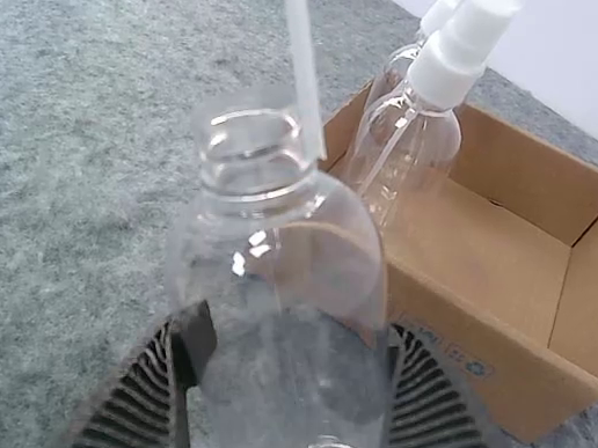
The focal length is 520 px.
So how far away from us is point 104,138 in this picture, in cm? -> 29.4 centimeters
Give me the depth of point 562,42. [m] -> 0.437 meters
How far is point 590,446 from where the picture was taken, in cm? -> 23.3 centimeters
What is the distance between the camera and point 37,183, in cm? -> 26.1 centimeters
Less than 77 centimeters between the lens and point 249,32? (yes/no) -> yes
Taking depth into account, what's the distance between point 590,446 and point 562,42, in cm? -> 33.9 centimeters
